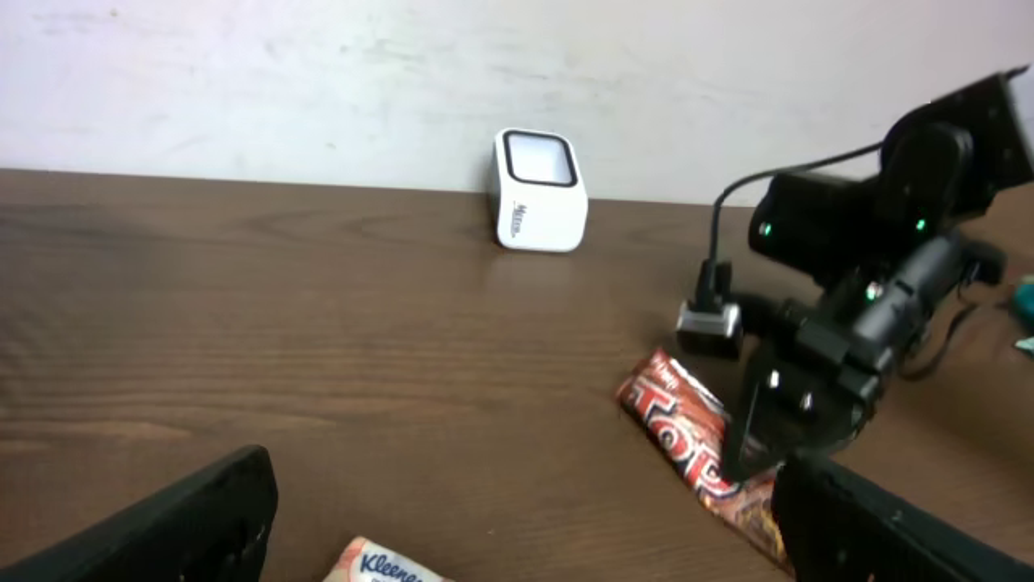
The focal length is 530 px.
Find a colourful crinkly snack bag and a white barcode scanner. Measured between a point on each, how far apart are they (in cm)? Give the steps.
Colourful crinkly snack bag: at (663, 395), depth ≈ 34.2 cm
White barcode scanner: at (537, 196), depth ≈ 49.7 cm
Offset in the image plane ≈ 17.5 cm
Depth offset = 49.7 - 34.2 = 15.5 cm
Straight-line distance = sqrt(offset in the image plane^2 + depth offset^2) = sqrt(17.5^2 + 15.5^2) = 23.4 cm
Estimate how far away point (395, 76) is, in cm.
53.1
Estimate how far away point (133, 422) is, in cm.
28.0
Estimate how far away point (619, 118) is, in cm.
62.2
